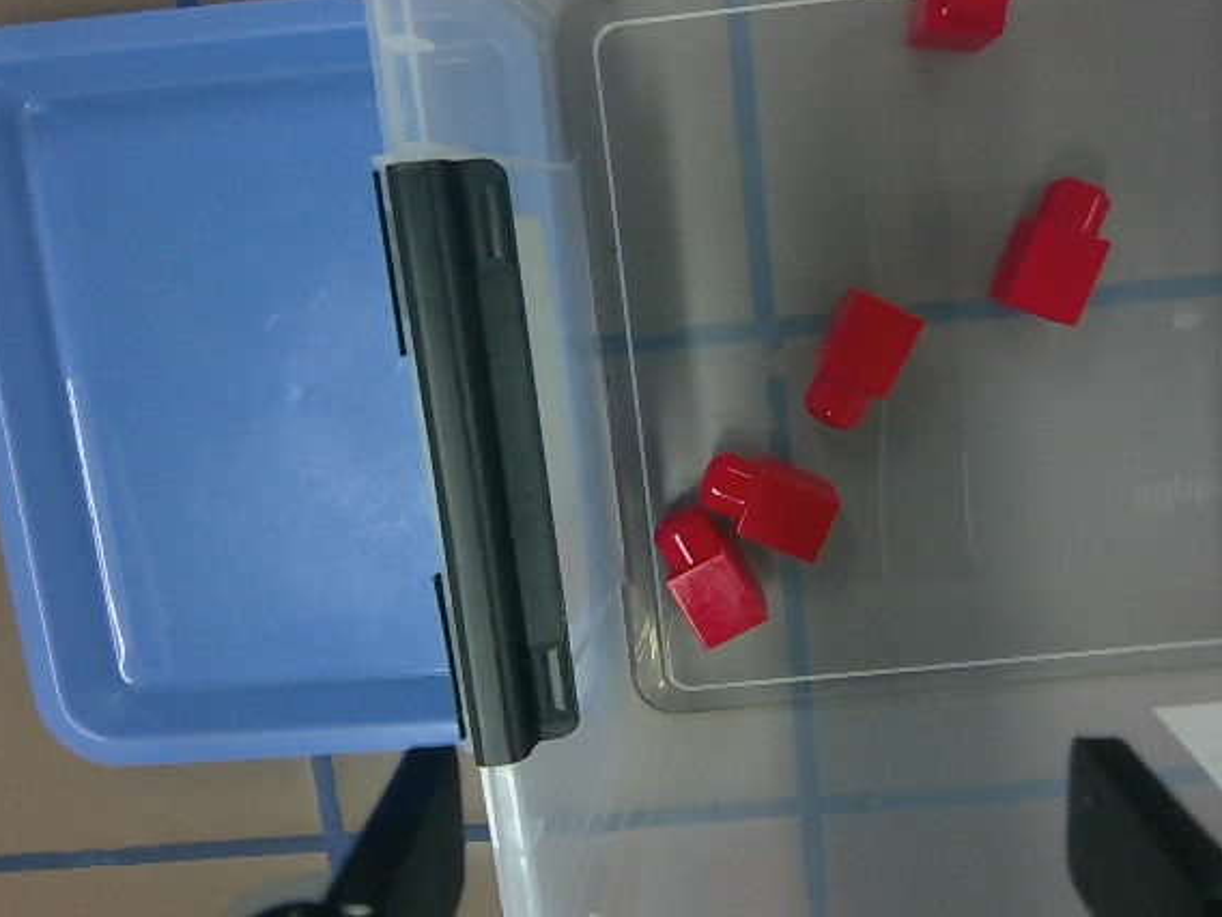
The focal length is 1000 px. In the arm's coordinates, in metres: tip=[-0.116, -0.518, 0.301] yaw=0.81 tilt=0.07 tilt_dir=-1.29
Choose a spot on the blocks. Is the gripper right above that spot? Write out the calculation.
Blocks: at (863, 351)
Where the gripper would land: (732, 421)
Offset right in the image ~ 0.053 m
Offset up in the image ~ 0.035 m
Image right, in the arm's axes = (cos(yaw), sin(yaw)) = (cos(0.81), sin(0.81)) = (0.689, 0.724)
Image up, in the arm's axes = (-sin(yaw), cos(yaw)) = (-0.724, 0.689)
Move = offset right * image right + offset up * image up = 0.053 * (0.689, 0.724) + 0.035 * (-0.724, 0.689) = (0.011, 0.062) m
New position = tip + move = (-0.116, -0.518) + (0.011, 0.062) = (-0.105, -0.456) m
Distance to move = sqrt(0.011**2 + 0.062**2) = 0.063 m
Lined up (within 0.02 m)? 0.063 >= 0.02, so no
